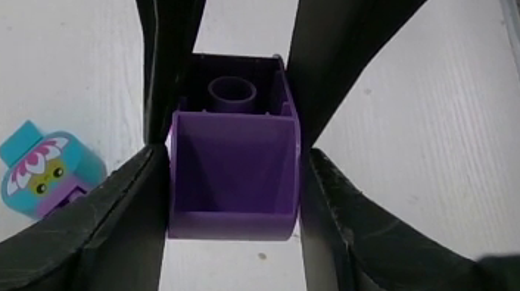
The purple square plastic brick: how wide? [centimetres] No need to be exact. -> Something like 3 centimeters.
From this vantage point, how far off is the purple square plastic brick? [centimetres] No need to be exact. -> Somewhere near 14 centimeters.
